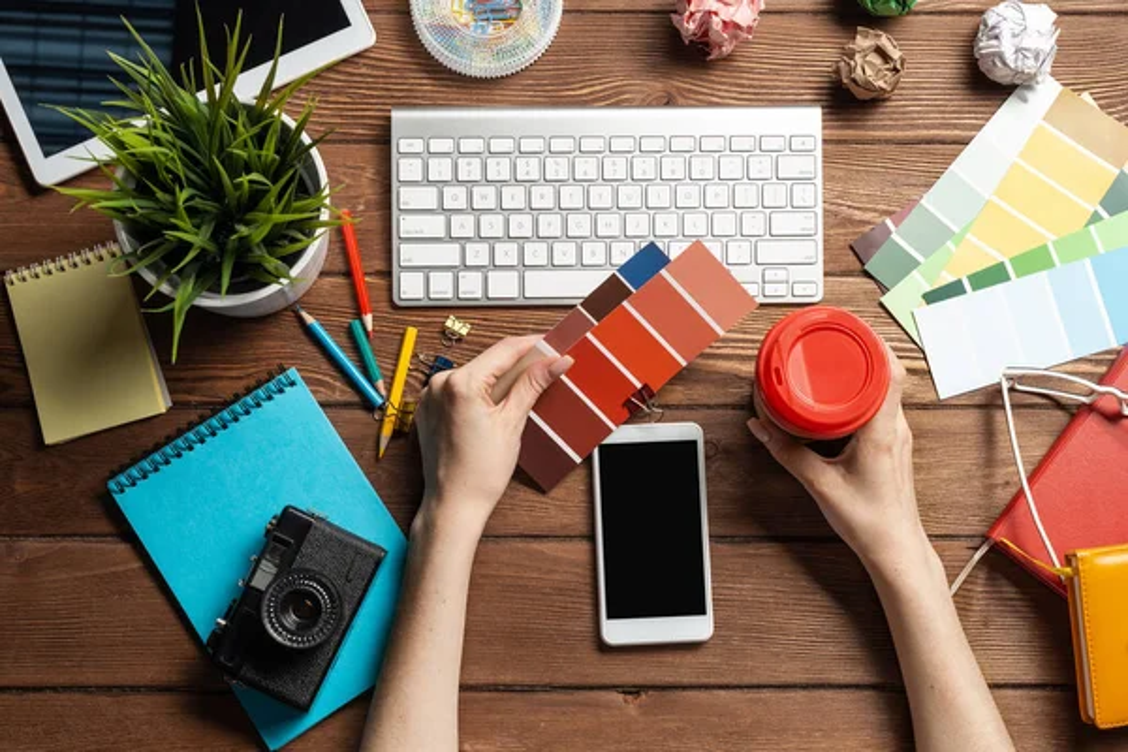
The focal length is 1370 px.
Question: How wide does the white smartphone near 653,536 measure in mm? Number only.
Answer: 72

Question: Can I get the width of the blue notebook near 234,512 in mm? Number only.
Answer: 145

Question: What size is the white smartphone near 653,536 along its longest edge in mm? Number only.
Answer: 142

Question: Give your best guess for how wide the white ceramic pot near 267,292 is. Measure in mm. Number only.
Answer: 118

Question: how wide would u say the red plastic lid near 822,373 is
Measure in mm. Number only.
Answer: 79

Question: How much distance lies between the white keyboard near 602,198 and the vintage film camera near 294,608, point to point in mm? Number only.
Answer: 325

